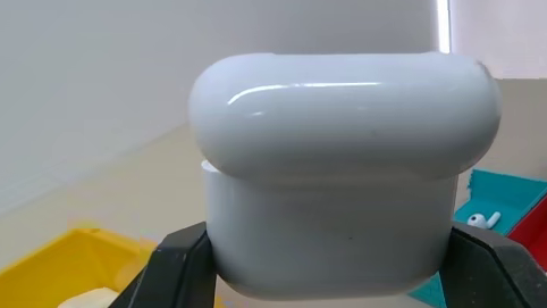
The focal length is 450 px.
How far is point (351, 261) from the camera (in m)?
0.088
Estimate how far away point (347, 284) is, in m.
0.091
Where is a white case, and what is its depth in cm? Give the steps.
Position in the image: (345, 177)
Opposite edges: (207, 177), (459, 175)
Size in the image = sqrt((459 - 207)^2 + (177 - 175)^2) = 252 px
True size: about 4.5 cm
Depth = focal length * true size / size in the image = 450 * 4.5 / 252 = 8.0 cm
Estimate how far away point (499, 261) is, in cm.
7.3
